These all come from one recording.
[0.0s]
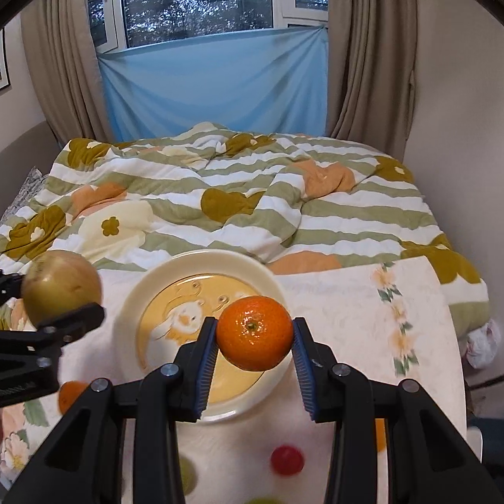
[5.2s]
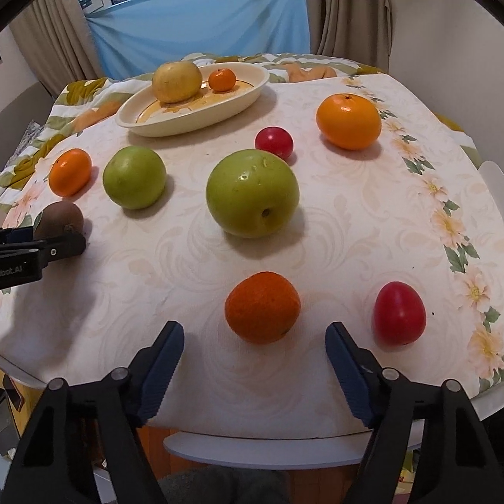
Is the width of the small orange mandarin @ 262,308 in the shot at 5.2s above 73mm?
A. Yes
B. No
B.
